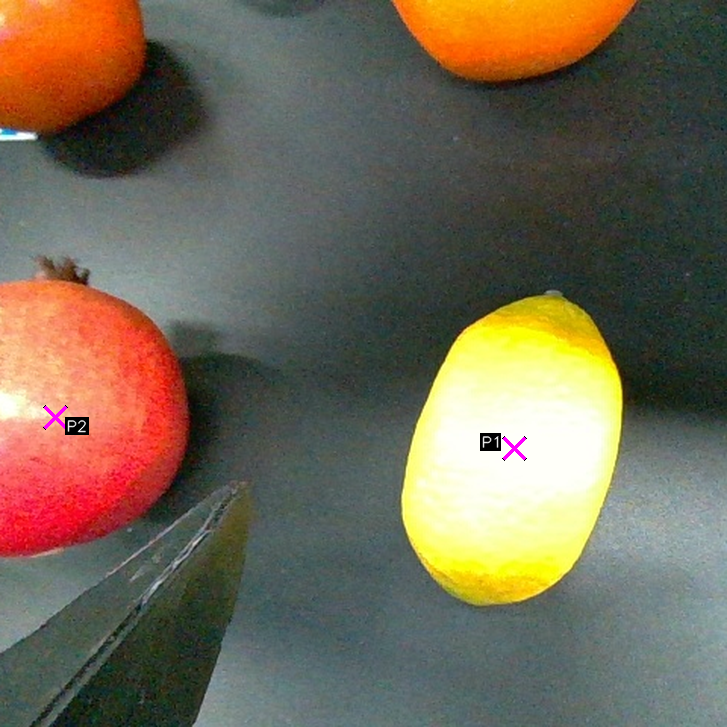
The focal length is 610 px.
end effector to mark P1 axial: 3.1 cm
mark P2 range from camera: 14.7 cm
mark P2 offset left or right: Left 10.3 cm
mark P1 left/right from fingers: Right 0.8 cm
